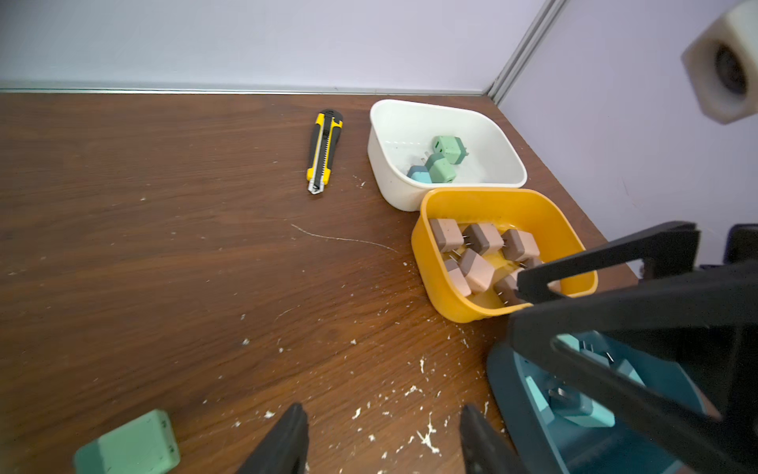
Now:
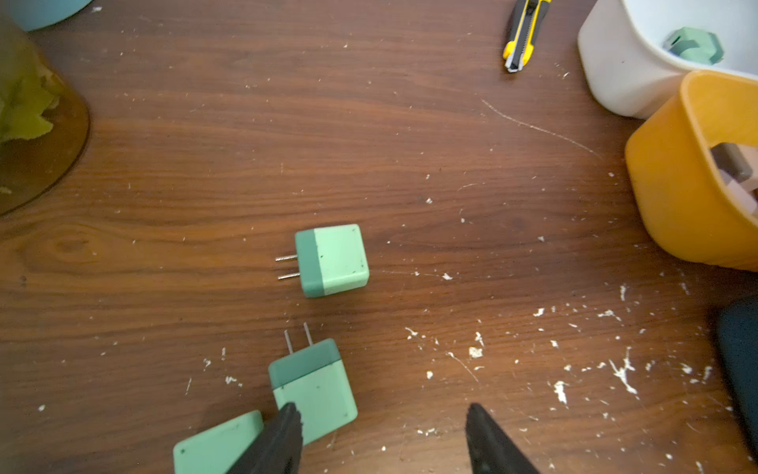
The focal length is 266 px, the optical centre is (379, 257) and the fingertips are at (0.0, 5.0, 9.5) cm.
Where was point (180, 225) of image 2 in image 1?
out of view
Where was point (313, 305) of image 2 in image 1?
out of view
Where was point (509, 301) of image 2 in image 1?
[330, 414]
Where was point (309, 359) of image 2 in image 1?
out of view
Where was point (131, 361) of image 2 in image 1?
out of view
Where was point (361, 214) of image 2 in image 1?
[172, 382]
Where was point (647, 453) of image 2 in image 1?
out of view
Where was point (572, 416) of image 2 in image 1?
out of view
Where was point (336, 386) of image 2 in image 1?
out of view
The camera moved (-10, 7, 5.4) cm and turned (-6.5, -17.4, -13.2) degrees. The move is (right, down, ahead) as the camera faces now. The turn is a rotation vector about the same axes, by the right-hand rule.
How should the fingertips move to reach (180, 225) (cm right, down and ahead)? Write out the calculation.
Same point in image 1: out of view, so can't triangulate
Estimated depth: about 20.0 cm
Right of the camera = (x - centre x) * depth / focal length = (180 - 379) * 20.0 / 266 = -15.0 cm
Down from the camera = (y - centre y) * depth / focal length = (225 - 257) * 20.0 / 266 = -2.4 cm
Offset = (right, down, depth) - fingertips = (-15.0, -2.4, 20.0) - (0.0, 5.0, 9.5) = (-15.0, -7.4, 10.5) cm
Is that point where the fingertips would close? no
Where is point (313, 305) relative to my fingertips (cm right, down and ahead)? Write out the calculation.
Same point in image 1: out of view, so can't triangulate
Estimated depth: about 19.4 cm
Right of the camera: about -4.8 cm
Down from the camera: about 3.3 cm
Offset = (right, down, depth) - fingertips = (-4.8, 3.3, 19.4) - (0.0, 5.0, 9.5) = (-4.8, -1.7, 9.9) cm
Is that point where the fingertips would close? no
